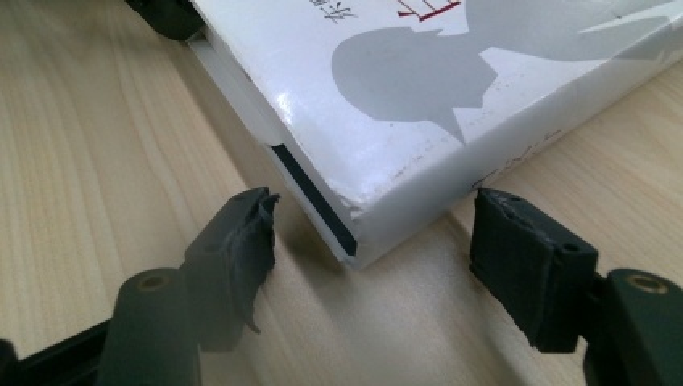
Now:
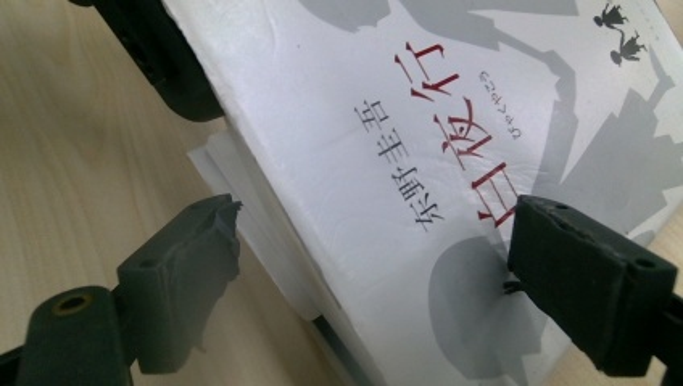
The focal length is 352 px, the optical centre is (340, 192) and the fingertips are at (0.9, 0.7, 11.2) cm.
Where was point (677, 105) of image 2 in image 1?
out of view
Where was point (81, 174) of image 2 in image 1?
[72, 70]
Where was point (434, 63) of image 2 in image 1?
out of view
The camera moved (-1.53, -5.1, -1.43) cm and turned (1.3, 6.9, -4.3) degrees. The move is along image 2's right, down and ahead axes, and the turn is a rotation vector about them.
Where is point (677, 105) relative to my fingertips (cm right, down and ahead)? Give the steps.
Match in image 1: out of view, so can't triangulate
Estimated depth ≈ 15.4 cm
Right of the camera ≈ 14.9 cm
Down from the camera ≈ -3.9 cm
From the fingertips = (right, down, depth) − fingertips = (14.9, -3.9, 15.4) − (0.9, 0.7, 11.2) = (14.0, -4.6, 4.2) cm
Between the fingers? no
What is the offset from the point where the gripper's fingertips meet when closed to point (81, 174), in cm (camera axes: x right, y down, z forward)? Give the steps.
Match in image 1: (72, 70)
Lens distortion: small
With the camera's turn undone = (72, 70) rotated by (-1.3, -6.9, 4.3) degrees = (12, 43)
Shift in y = 43 − 174 = -131 px
Pixels from centre = 43 − 192 = -149 px
Depth = (focal length × move down − pixels from centre × move ahead) / shift = (352 × (-5.1) − (-149) × (-1.43)) / (-131) = (-1795.2 − 213.07) / (-131) = -2008.27 / (-131) = 15.3 cm
Right of the camera = (x − centre x) × depth / focal length = (81 − 340) × 15.3 / 352 = -11.3 cm
Down from the camera = (y − centre y) × depth / focal length = (174 − 192) × 15.3 / 352 = -0.8 cm
From the fingertips = (right, down, depth) − fingertips = (-11.3, -0.8, 15.3) − (0.9, 0.7, 11.2) = (-12.2, -1.5, 4.1) cm
Between the fingers? no
